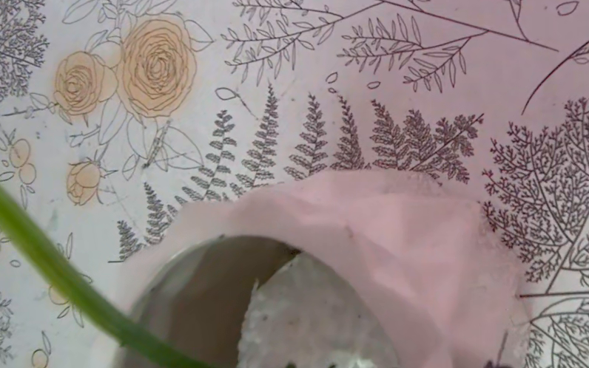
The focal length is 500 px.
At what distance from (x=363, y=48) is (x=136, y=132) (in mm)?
106

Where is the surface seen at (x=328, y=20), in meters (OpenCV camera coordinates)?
(0.013, -0.058, 0.187)

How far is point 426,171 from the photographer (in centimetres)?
16.9

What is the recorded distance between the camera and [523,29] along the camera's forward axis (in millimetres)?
149

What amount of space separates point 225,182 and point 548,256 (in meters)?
0.126

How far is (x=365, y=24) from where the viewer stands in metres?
0.179

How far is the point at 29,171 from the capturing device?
26.7 cm

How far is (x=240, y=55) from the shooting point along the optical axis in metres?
0.208

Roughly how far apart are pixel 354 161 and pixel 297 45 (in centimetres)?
4.8

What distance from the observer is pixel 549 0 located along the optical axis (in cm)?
14.4

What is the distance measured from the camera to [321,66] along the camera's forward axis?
0.621 ft

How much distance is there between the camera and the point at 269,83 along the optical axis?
0.202 metres

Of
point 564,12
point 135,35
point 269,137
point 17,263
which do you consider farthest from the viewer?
point 17,263

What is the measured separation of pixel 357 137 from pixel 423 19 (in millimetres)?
46

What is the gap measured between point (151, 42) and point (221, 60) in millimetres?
36

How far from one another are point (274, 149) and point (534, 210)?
10.0cm

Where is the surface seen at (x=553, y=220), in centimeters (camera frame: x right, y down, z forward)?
(8.2, 1.2, 14.7)

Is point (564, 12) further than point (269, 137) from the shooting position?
No

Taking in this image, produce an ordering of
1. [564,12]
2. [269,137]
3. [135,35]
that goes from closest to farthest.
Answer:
[564,12] → [269,137] → [135,35]

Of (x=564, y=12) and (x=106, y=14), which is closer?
(x=564, y=12)

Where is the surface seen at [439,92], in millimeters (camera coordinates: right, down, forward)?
(49, -30, 165)

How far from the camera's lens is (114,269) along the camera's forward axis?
243mm
